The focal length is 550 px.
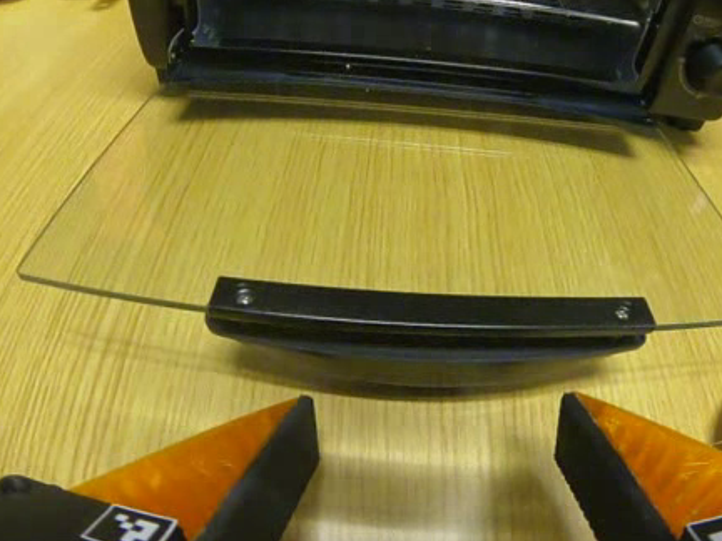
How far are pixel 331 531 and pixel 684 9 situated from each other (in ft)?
0.90

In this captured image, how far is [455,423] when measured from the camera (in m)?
0.16

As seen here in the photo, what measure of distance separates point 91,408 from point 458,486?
0.12 meters

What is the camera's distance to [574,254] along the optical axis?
203mm

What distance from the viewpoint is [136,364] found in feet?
0.56

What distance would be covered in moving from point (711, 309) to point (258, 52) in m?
0.25

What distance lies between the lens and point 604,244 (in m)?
0.21

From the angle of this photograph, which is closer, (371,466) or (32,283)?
(371,466)

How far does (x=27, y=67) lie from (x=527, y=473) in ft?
1.24

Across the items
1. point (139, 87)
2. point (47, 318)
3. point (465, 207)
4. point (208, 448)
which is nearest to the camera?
point (208, 448)

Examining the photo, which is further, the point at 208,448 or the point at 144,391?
the point at 144,391

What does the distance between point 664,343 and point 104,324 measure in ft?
0.67

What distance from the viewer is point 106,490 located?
3.89 inches

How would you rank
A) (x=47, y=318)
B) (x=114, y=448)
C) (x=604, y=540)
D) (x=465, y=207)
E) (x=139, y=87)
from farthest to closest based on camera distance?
(x=139, y=87)
(x=465, y=207)
(x=47, y=318)
(x=114, y=448)
(x=604, y=540)

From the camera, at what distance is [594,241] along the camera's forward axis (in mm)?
207

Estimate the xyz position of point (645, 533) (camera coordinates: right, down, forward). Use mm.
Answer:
(50, 60, 80)

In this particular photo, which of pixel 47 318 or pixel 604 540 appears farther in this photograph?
pixel 47 318

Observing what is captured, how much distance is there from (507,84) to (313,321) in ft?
0.56

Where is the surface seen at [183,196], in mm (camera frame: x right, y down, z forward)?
(-78, -34, 221)

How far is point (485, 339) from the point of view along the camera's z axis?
15.4 cm

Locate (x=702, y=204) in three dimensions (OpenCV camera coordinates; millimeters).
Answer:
(164, -32, 219)

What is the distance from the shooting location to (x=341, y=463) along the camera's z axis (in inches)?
6.05

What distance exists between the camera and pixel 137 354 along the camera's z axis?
0.17 metres
